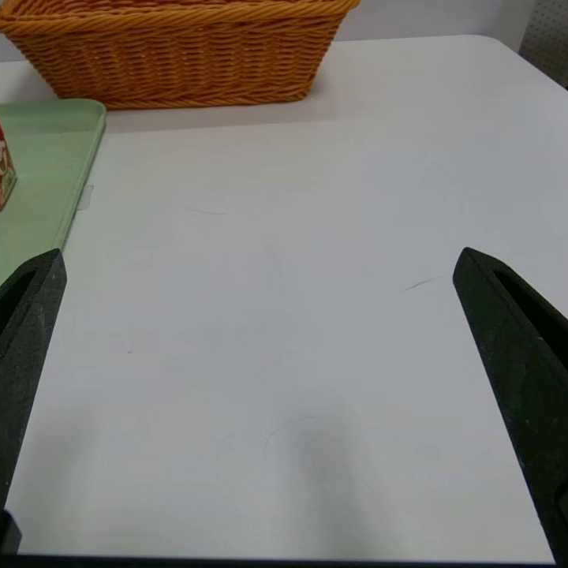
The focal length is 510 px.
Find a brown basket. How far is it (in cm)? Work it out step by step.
Position in the image: (137, 54)
Endpoints: (24, 54), (324, 54)
Apparent span = 324 - 24 = 300 px
True span ≈ 24.4 cm
Distance = focal length * true span / apparent span = 510 * 24.4 / 300 = 41.5 cm
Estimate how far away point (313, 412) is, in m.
0.22
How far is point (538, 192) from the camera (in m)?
0.33
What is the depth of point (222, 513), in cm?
18.7
